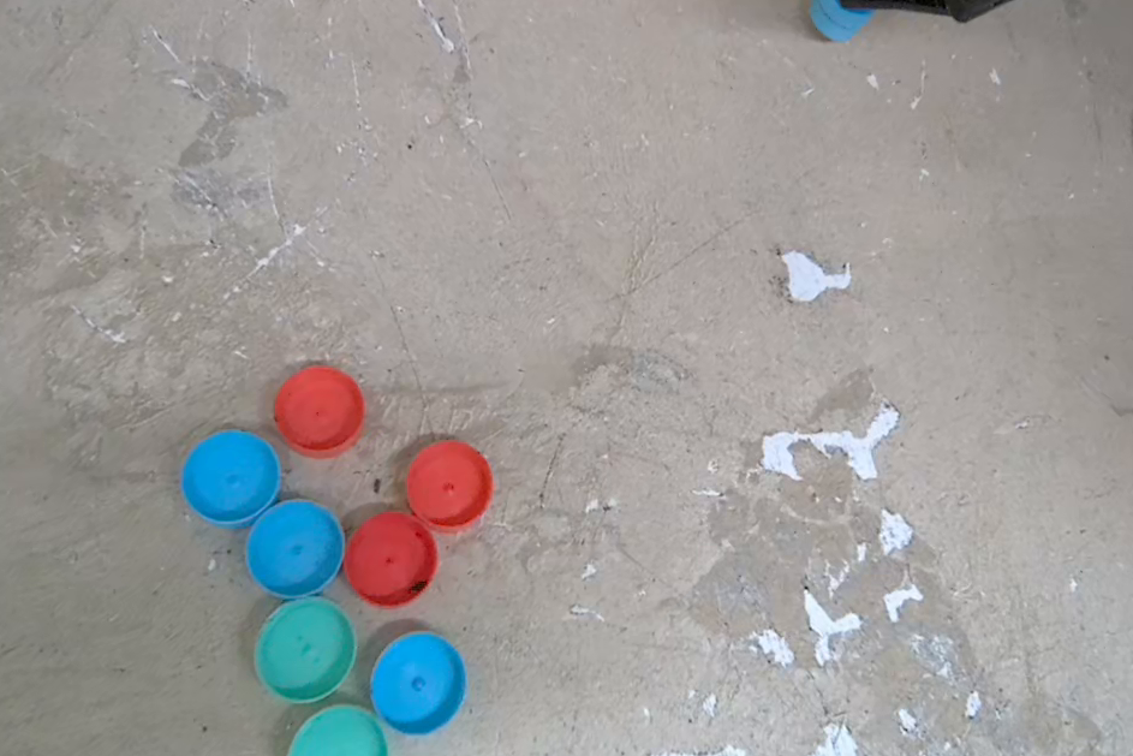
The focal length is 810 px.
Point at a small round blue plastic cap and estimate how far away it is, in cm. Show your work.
Location: (232, 472)
Edge pixels: (198, 444), (264, 510)
Size in pixels = √((264 − 198)² + (510 − 444)²) = 93 px
Real size ≈ 2.6 cm
Distance from the camera = focal length × real size / size in pixels = 810 × 2.6 / 93 = 22.6 cm
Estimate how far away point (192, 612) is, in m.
0.23
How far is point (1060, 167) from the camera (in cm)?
38.3
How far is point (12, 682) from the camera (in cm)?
20.9
